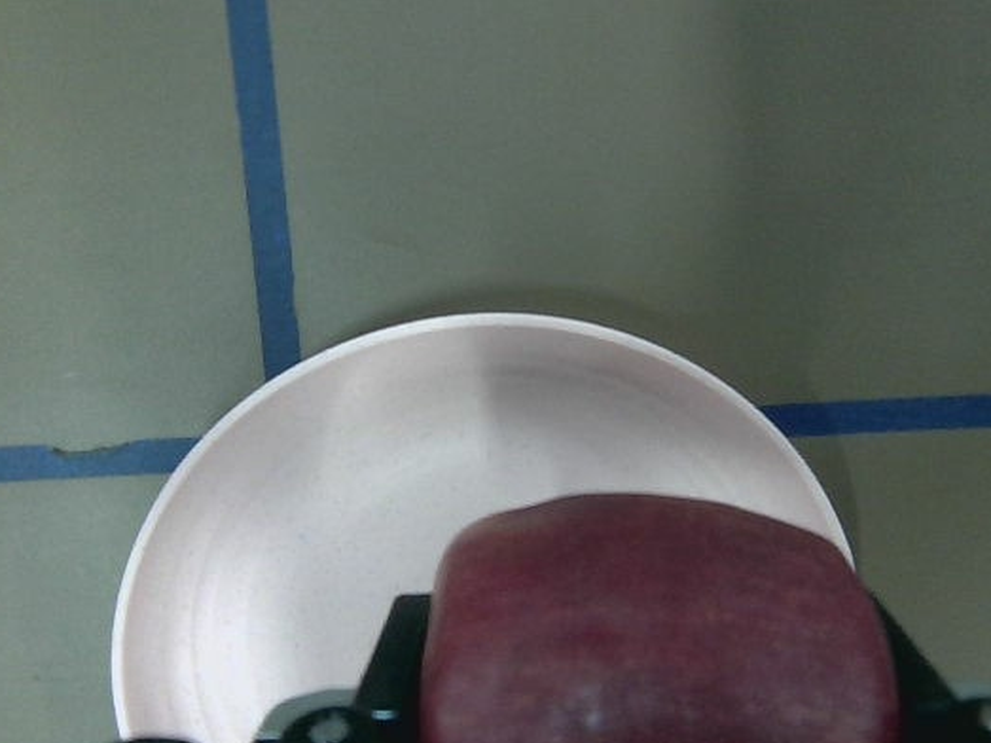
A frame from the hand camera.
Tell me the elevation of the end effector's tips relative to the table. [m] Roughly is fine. 0.10 meters
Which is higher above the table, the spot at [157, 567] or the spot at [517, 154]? the spot at [157, 567]
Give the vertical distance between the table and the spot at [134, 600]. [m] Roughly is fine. 0.03 meters
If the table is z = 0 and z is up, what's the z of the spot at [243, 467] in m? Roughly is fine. 0.02 meters
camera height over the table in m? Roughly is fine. 0.24 meters
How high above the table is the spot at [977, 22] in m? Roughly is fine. 0.00 meters
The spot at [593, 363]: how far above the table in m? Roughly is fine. 0.02 meters
